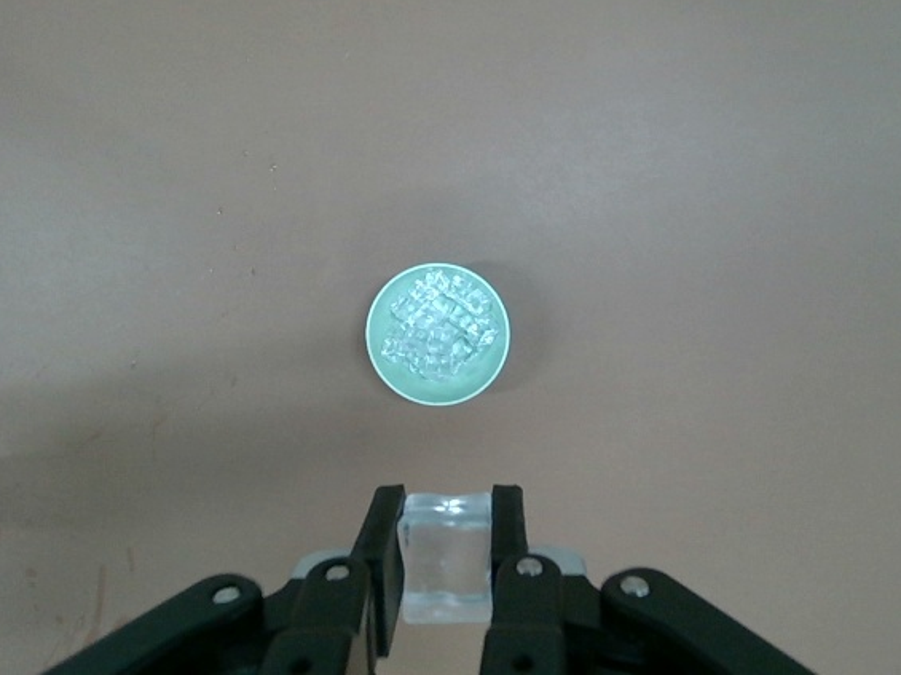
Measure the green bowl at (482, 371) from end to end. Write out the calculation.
Real size ≈ 13.5 cm
Endpoints: (387, 284), (488, 385)
Apparent size = sqrt((488 - 387)^2 + (385 - 284)^2) = 143 px
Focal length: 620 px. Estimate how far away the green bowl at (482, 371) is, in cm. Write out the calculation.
Depth = focal length * real size / apparent size = 620 * 13.5 / 143 = 58.5 cm
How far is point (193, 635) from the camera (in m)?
0.098
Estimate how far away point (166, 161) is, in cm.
61.6
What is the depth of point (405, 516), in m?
0.154
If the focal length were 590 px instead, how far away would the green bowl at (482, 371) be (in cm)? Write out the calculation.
Depth = focal length * real size / apparent size = 590 * 13.5 / 143 = 55.7 cm
